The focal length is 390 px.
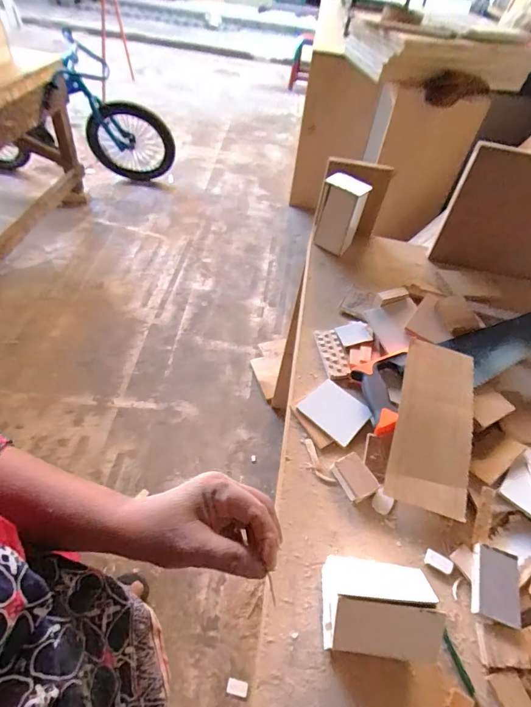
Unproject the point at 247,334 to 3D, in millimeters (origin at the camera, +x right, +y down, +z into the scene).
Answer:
(-85, -88, 1852)

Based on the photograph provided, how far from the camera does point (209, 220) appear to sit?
7.821 feet

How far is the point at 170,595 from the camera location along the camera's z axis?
44.61 inches

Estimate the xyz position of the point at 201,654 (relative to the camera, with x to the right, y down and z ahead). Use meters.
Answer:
(-0.173, 0.820, 1.062)

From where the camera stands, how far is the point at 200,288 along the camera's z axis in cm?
203.0

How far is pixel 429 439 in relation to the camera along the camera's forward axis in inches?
20.98

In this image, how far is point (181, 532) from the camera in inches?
11.49

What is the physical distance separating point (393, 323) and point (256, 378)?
3.384ft

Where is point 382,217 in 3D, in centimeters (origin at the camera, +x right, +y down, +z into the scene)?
(63.9, -74.6, 214.1)

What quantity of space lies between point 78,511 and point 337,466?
1.078 ft

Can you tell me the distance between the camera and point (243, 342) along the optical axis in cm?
182.2

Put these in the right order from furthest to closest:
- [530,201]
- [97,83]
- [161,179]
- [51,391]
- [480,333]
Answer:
[161,179]
[97,83]
[51,391]
[530,201]
[480,333]

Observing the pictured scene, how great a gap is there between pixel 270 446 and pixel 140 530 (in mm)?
1211

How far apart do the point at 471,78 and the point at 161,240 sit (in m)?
1.599

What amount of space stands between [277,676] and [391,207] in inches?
83.57

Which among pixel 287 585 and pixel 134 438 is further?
pixel 134 438

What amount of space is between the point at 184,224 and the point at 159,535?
250.1cm

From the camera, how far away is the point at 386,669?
40.2 cm

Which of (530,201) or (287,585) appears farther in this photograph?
(530,201)

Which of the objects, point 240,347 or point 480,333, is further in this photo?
point 240,347

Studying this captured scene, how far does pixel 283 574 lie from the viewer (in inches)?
17.60

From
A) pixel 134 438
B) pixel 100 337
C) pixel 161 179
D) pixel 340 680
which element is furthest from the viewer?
pixel 161 179

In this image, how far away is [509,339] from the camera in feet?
2.098
